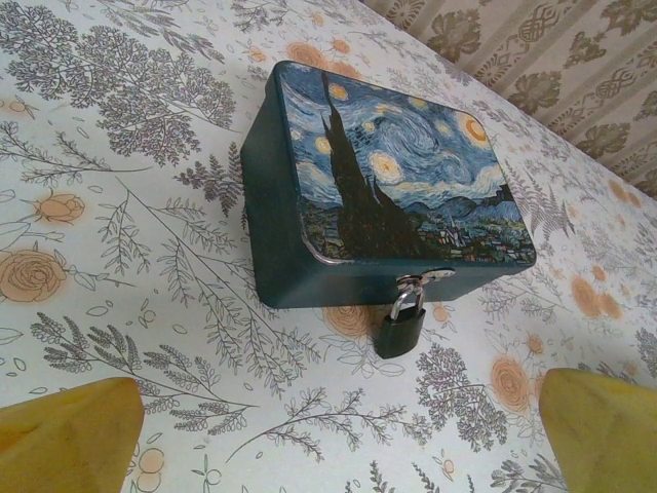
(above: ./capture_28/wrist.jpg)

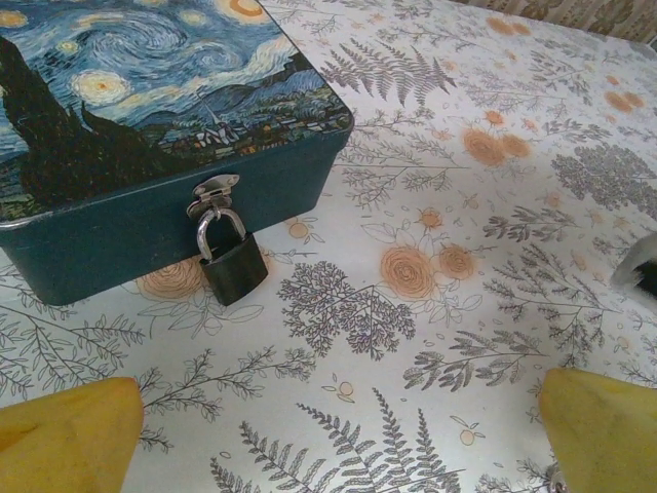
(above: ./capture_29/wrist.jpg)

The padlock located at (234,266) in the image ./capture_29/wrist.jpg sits 21 cm from the camera.
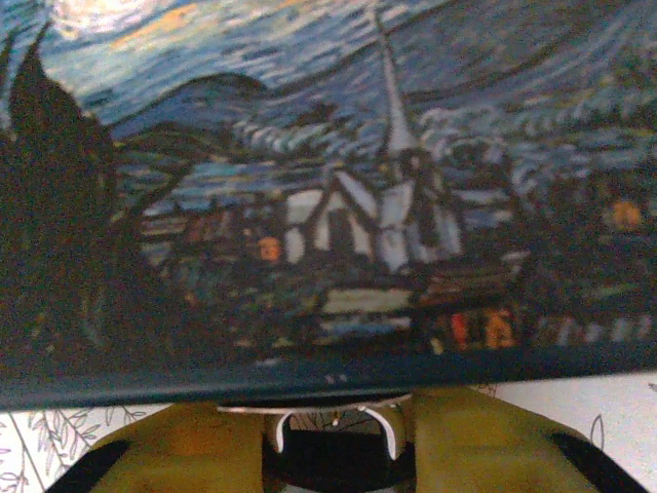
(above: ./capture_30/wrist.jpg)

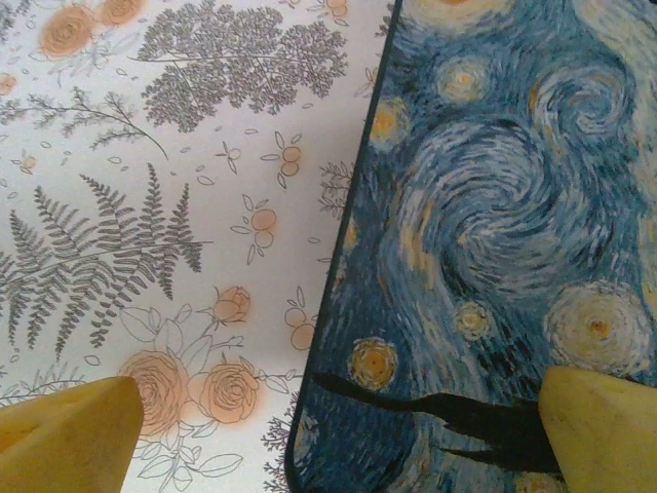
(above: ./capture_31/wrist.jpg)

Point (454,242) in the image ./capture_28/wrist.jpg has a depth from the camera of 23 cm.
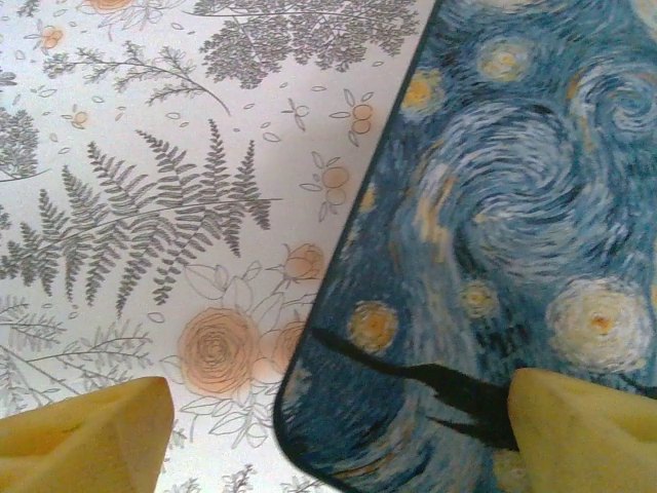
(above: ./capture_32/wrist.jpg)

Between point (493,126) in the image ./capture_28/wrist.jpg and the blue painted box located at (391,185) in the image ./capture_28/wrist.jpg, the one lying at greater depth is point (493,126) in the image ./capture_28/wrist.jpg.
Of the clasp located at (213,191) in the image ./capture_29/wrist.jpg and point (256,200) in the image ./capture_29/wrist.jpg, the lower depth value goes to the clasp located at (213,191) in the image ./capture_29/wrist.jpg.
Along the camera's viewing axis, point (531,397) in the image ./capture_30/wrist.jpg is 10 cm out.
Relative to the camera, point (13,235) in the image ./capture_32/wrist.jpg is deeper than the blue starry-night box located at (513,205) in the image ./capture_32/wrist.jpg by 11 cm.
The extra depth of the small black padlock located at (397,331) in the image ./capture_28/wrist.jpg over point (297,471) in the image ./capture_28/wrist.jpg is 4 cm.
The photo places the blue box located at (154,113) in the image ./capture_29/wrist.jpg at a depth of 18 cm.
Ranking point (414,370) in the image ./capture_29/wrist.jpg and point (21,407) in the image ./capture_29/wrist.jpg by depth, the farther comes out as point (414,370) in the image ./capture_29/wrist.jpg.
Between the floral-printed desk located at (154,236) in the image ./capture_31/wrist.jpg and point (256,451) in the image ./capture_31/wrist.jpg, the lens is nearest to point (256,451) in the image ./capture_31/wrist.jpg.
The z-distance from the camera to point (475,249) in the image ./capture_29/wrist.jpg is 30 cm.
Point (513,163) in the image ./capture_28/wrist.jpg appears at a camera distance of 47 cm.
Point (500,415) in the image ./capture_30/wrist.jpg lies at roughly 7 cm from the camera.
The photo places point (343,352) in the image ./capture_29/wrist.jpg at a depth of 23 cm.
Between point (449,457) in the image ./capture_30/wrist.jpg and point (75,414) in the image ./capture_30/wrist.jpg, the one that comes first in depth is point (449,457) in the image ./capture_30/wrist.jpg.
